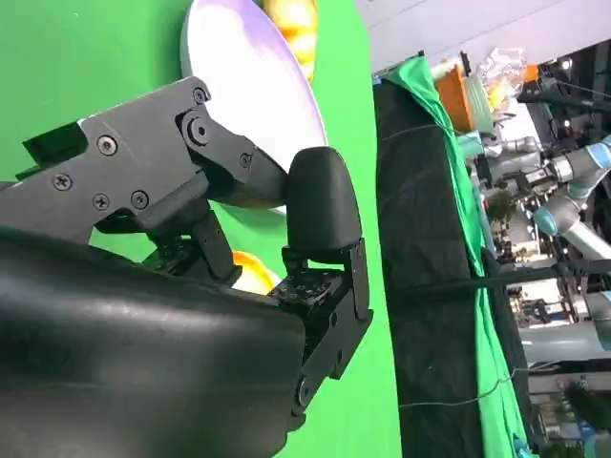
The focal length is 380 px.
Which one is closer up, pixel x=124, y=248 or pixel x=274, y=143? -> pixel x=124, y=248
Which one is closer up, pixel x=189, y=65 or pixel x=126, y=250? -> pixel x=126, y=250
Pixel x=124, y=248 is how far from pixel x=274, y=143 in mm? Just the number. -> 174
